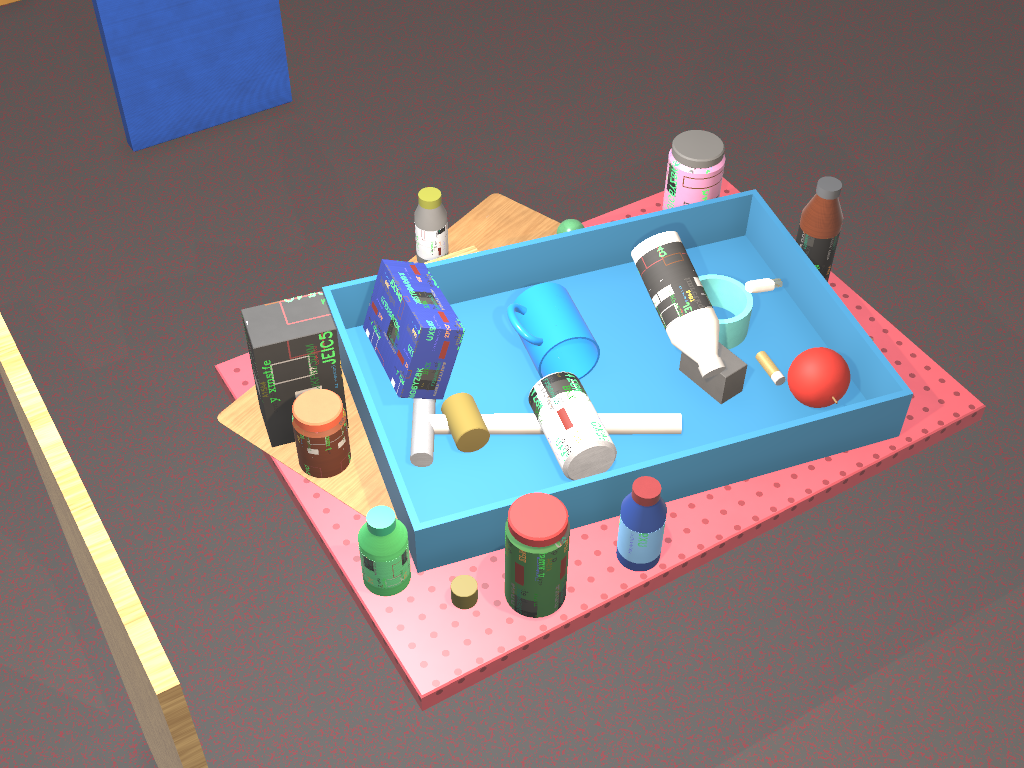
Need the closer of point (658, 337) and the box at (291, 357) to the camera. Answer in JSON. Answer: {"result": "box at (291, 357)"}
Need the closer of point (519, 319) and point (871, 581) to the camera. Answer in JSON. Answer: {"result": "point (519, 319)"}
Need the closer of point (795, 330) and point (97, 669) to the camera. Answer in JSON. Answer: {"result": "point (795, 330)"}
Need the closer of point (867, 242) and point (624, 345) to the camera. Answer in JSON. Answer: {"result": "point (624, 345)"}
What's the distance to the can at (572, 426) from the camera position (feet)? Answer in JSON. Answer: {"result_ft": 5}
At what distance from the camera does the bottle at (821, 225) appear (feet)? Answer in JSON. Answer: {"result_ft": 5}
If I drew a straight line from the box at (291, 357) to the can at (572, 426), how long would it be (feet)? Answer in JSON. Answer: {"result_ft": 1}
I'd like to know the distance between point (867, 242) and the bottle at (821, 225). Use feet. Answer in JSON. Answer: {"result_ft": 5}
